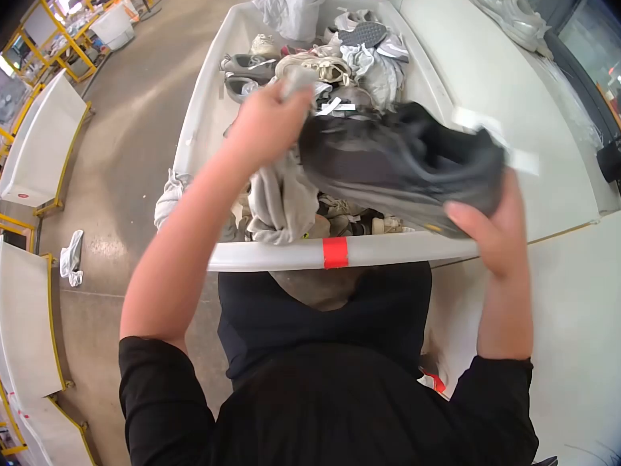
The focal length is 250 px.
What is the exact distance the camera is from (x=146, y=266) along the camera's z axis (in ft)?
0.74

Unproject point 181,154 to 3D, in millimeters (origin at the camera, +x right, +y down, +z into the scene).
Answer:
(-343, -210, 561)

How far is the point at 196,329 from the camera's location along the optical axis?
1214mm

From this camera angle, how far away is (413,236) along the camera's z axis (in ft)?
1.56

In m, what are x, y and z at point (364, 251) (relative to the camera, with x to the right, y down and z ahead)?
(0.107, 0.036, 0.475)

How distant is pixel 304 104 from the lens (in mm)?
258

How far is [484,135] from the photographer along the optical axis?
0.17 meters

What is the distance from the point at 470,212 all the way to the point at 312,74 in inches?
9.32

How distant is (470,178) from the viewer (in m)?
0.18

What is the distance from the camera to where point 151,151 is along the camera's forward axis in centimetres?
142.1

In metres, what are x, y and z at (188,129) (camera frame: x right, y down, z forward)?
(-0.340, -0.290, 0.577)

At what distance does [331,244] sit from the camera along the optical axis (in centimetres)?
48.6

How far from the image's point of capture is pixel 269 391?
1.686 ft

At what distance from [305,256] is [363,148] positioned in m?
0.28
